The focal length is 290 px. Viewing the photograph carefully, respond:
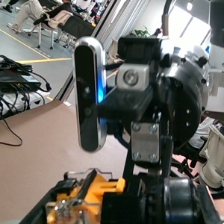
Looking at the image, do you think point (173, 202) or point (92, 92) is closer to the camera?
point (173, 202)

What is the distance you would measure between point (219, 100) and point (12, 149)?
69.0 centimetres

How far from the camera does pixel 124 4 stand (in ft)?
4.28

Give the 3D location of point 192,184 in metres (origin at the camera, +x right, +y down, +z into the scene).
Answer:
(0.037, 0.034, 0.134)

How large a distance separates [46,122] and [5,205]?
1.646 ft

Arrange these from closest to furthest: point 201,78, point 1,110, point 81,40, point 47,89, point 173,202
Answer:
point 173,202 < point 81,40 < point 201,78 < point 1,110 < point 47,89

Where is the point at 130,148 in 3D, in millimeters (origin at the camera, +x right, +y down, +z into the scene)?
(17, 32, 258)

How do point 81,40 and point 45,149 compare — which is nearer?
point 81,40

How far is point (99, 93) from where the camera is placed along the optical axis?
0.778 feet

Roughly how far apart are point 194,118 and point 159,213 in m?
0.14

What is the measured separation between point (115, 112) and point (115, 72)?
0.231 feet

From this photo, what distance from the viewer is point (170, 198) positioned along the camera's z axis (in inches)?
4.97

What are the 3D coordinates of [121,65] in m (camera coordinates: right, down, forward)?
(0.007, -0.035, 0.217)

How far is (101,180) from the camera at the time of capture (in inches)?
5.63

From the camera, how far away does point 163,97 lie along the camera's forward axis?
0.764 feet

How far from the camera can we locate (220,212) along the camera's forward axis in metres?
1.18

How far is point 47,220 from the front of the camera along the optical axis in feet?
0.44

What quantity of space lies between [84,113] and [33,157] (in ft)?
2.29

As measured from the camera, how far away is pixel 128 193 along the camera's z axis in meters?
0.13

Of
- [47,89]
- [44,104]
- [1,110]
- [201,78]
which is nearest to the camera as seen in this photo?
[201,78]

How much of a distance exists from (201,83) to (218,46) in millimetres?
80

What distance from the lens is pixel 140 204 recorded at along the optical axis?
124mm

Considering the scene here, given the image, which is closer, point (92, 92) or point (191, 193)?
point (191, 193)
